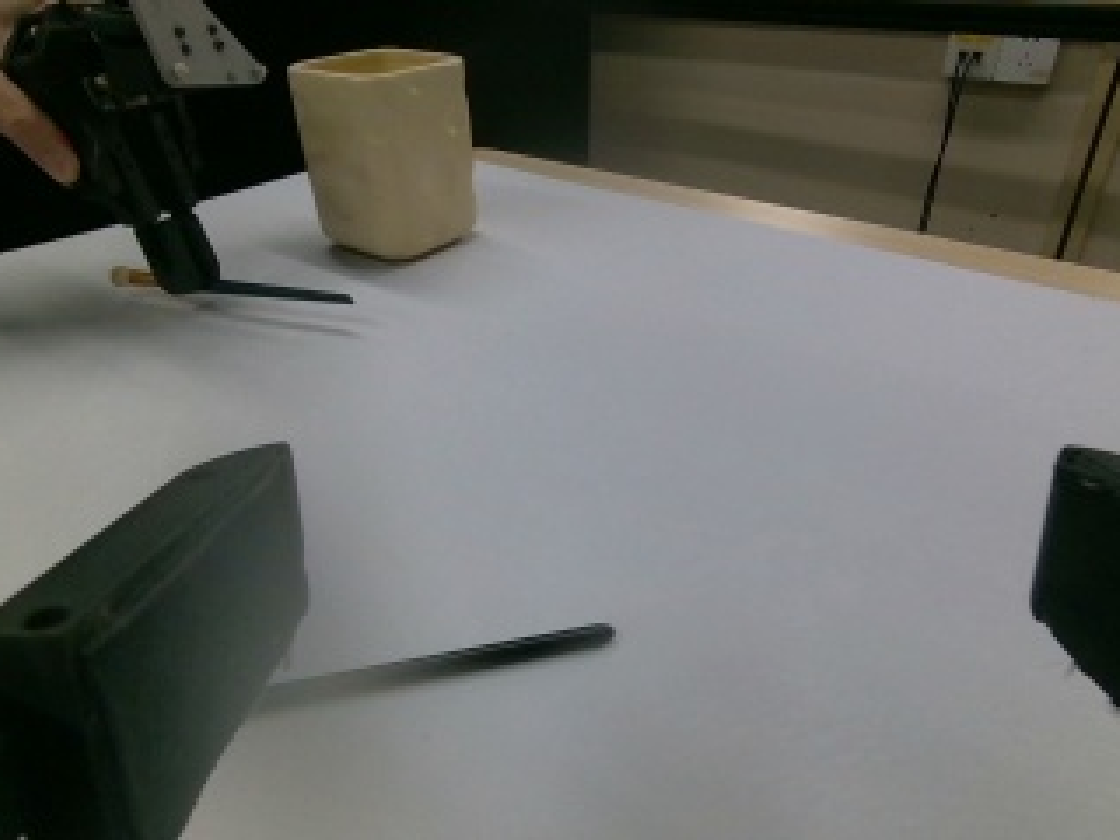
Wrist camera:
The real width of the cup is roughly 9.9 cm.
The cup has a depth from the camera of 42.9 cm.
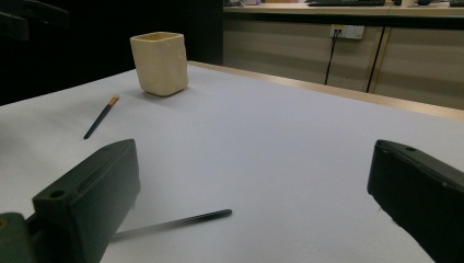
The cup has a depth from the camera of 43.9 cm.
